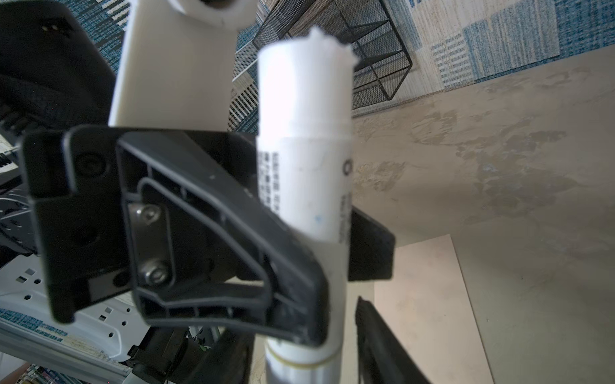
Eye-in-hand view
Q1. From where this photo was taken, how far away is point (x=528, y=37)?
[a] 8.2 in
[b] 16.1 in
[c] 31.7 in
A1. [b]

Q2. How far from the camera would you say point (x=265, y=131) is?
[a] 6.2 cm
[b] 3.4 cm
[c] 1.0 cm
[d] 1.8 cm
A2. [a]

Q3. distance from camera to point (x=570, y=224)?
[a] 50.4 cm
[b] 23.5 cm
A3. [b]

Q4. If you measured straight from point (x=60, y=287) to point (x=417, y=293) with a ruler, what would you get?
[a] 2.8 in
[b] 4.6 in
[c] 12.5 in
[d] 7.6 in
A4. [c]

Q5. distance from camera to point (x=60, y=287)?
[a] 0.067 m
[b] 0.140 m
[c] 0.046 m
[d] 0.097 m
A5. [a]

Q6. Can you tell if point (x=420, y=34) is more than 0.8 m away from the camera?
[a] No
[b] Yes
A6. [a]

